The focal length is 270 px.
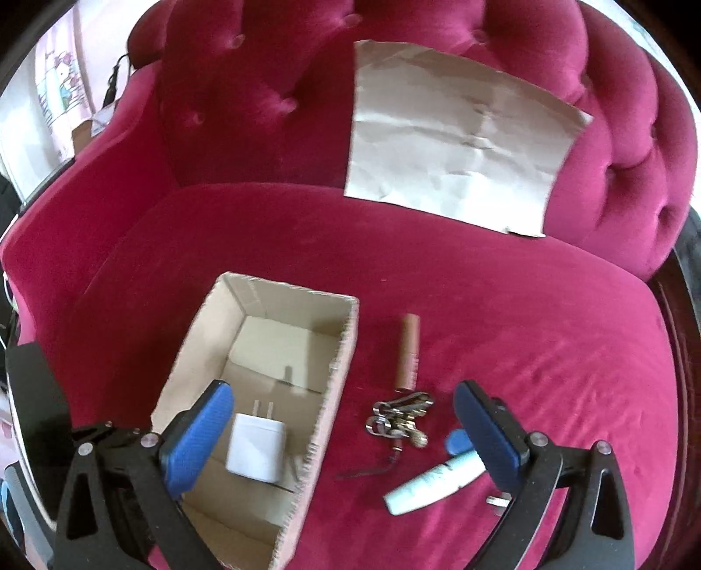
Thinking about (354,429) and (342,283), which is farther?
(342,283)

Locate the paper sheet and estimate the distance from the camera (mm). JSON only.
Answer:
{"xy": [455, 136], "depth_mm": 285}

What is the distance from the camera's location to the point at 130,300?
281 millimetres

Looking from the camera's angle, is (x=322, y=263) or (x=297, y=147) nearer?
(x=322, y=263)

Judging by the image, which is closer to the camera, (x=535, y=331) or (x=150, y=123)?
(x=535, y=331)

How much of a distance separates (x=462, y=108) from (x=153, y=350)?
0.464 m

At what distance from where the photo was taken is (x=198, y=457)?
0.073 m

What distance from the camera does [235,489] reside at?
17.3 cm

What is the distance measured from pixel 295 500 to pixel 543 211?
0.457m

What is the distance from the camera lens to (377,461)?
0.194 metres

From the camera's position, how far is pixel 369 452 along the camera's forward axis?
198 millimetres

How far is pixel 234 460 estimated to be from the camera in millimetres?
168

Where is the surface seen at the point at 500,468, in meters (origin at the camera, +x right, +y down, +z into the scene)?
(0.050, 0.053, 0.065)

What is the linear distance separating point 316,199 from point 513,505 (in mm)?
394

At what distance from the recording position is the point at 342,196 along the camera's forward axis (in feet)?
1.219

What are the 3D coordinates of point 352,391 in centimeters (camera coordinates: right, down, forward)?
(0.5, 7.5, 22.6)

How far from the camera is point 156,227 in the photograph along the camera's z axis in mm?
362

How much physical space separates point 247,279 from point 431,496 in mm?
227
